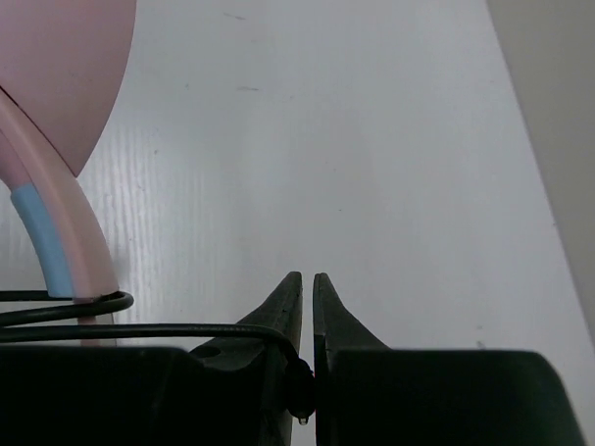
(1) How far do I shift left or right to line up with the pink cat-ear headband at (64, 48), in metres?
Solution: Maybe 0.049 m left.
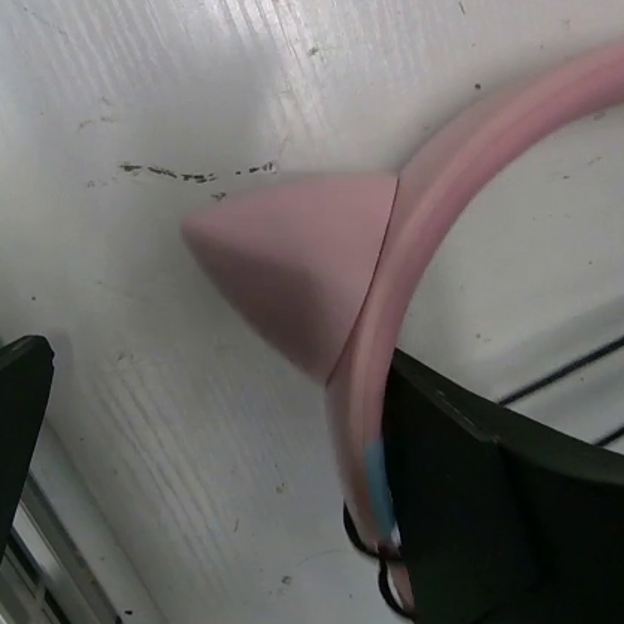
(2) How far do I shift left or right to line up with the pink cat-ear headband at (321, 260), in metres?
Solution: Maybe 0.028 m right.
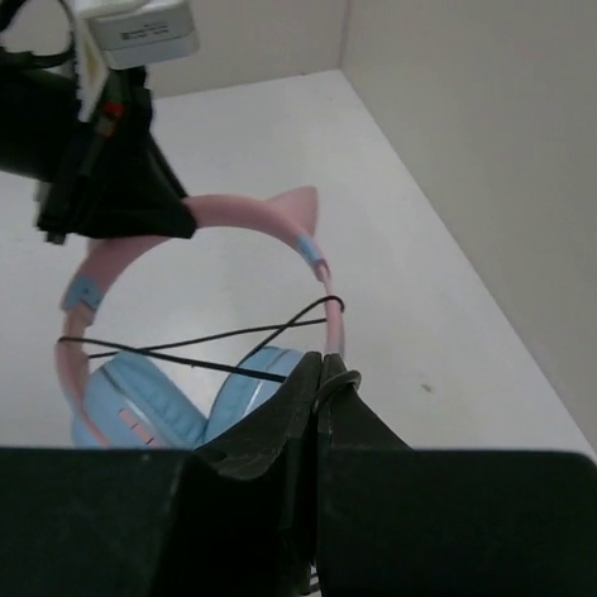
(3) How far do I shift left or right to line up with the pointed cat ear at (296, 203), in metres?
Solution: Maybe 0.027 m left.
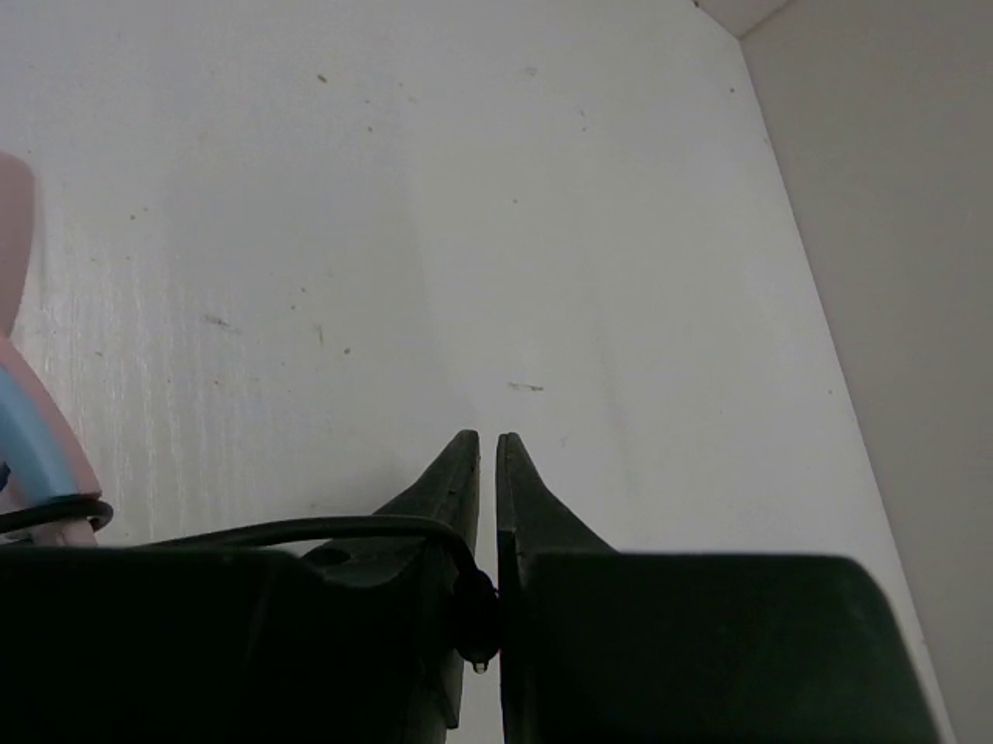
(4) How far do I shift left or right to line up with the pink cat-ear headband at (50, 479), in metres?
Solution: Maybe 0.078 m left.
